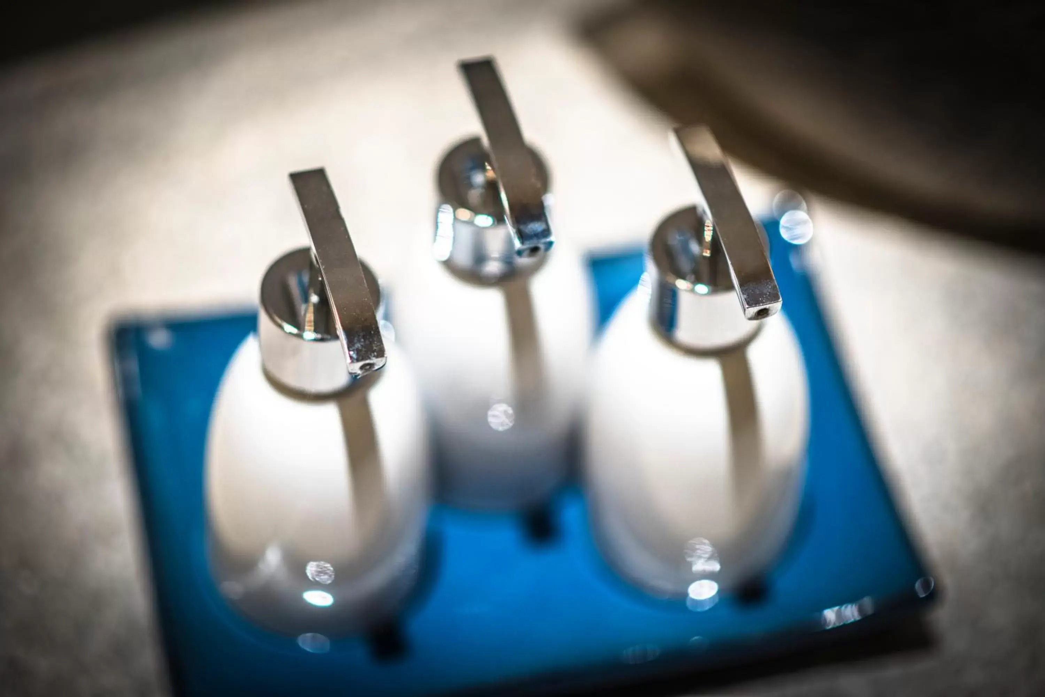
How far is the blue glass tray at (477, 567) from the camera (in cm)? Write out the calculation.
Edges: (145, 542), (866, 428)
Real size ≈ 28.0 cm
Size in the image = √((866 − 145)² + (542 − 428)²) = 730 px
Focal length ≈ 1190 px
Depth = focal length × real size ÷ size in the image = 1190 × 28.0 ÷ 730 = 45.6 cm
